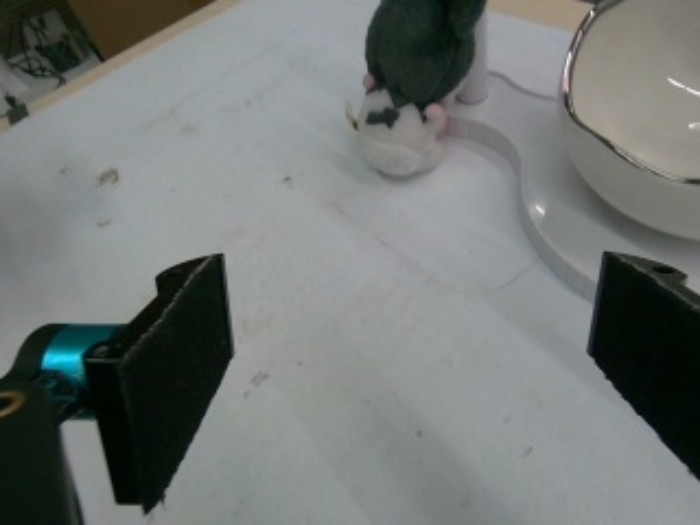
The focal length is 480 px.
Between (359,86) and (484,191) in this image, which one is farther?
(359,86)

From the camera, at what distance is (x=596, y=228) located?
0.231 m

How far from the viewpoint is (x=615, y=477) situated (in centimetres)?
17.6

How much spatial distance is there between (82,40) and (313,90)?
78.77 inches

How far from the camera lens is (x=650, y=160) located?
247 millimetres

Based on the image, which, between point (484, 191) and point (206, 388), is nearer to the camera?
point (206, 388)

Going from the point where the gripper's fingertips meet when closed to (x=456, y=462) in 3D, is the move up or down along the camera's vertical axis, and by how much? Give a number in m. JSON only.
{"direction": "down", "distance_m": 0.074}

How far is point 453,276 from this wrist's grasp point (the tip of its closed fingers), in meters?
0.140

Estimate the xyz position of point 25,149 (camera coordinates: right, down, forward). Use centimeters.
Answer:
(-29.5, -10.2, 43.6)

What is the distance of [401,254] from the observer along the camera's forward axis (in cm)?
26.2

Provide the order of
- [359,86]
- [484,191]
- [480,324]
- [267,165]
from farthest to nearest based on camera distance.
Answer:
[359,86] > [267,165] > [484,191] > [480,324]

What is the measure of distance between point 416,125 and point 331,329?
0.409ft

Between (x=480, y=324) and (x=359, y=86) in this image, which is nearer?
(x=480, y=324)

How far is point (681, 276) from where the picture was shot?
86 millimetres

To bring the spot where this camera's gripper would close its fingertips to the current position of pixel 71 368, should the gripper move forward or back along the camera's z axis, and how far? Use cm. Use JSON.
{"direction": "back", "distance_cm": 4.1}

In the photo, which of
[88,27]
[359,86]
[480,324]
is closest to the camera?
[480,324]

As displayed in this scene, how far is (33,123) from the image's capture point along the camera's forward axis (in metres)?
0.465

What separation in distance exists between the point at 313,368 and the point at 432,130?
0.152 metres

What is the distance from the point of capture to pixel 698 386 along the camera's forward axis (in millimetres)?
73

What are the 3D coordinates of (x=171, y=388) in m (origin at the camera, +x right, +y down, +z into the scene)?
(-0.028, 0.020, 0.076)

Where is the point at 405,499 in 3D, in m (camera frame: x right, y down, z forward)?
(0.022, 0.093, 0.185)

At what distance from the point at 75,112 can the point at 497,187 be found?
0.407 meters

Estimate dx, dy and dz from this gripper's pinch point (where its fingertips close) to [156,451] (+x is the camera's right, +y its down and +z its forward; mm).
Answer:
(-40, 22, -41)

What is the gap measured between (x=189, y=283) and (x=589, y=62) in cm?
22.1

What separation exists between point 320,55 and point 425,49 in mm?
207

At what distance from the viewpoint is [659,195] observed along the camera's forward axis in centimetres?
18.2

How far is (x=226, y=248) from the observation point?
0.296 m
